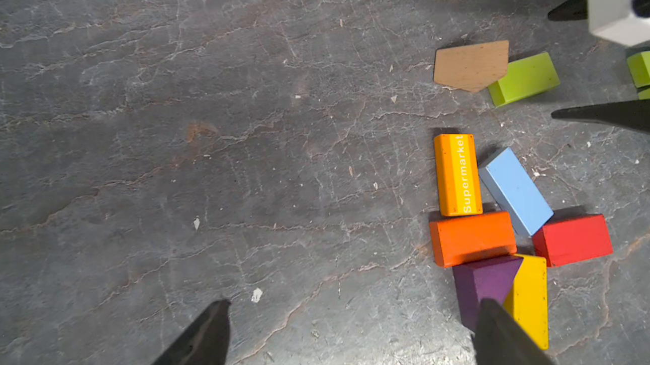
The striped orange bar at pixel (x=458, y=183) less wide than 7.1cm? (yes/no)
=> Yes
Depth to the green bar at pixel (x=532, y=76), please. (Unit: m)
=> Approximately 0.286m
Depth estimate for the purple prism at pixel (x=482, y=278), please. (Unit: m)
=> Approximately 0.228m
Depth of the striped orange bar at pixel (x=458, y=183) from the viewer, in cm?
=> Approximately 25.3cm
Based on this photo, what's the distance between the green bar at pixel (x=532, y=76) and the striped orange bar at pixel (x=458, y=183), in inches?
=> Approximately 4.5in
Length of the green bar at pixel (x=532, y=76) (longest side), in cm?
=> Approximately 6.1cm
